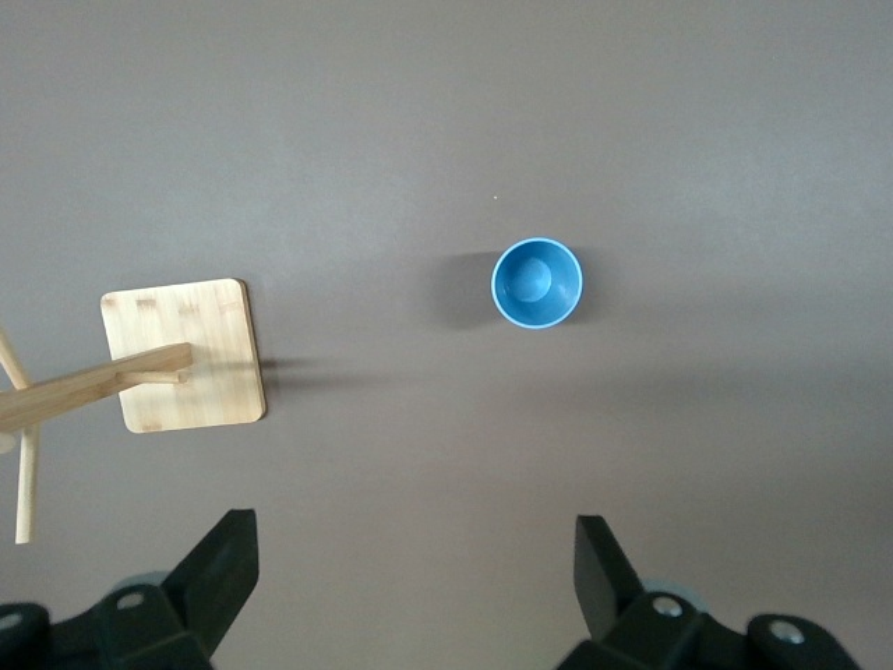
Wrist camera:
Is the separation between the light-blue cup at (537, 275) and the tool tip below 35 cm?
No
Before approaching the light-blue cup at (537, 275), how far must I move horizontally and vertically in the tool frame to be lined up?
Right by 10.1 cm; up by 9.5 cm
